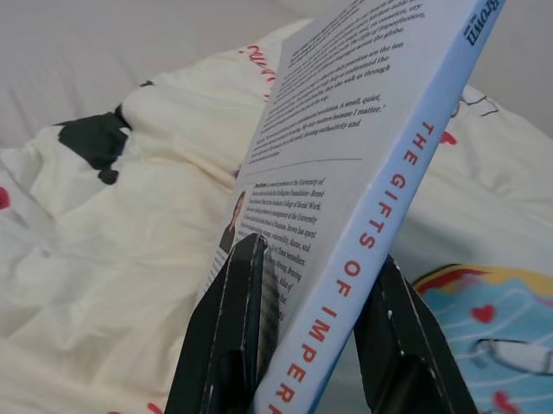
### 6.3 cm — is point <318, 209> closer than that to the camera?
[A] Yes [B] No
[B]

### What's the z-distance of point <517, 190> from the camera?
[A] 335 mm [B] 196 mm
[A]

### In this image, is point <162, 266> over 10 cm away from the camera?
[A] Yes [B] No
[A]

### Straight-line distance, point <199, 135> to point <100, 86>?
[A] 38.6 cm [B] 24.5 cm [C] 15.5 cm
[B]

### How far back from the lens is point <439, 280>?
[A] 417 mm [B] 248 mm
[B]

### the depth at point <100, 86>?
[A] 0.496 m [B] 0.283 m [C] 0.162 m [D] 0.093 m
[A]

